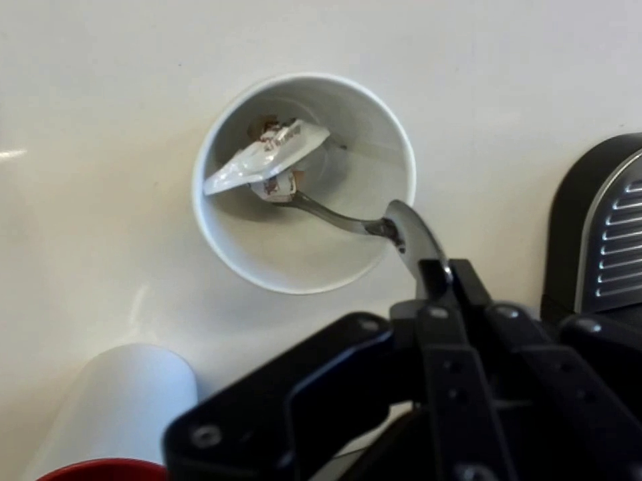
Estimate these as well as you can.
Depth order question: does the spot at pixel [32, 96] come after the spot at pixel [15, 352] going away from the camera? Return a boolean.
=> False
Which is nearer to us in this shot, the spot at pixel [611, 329] or the spot at pixel [95, 225]?
=> Closer: the spot at pixel [611, 329]
What depth would a depth sensor at the camera report for the spot at pixel [598, 385]?
=> 0.088 m, roughly.
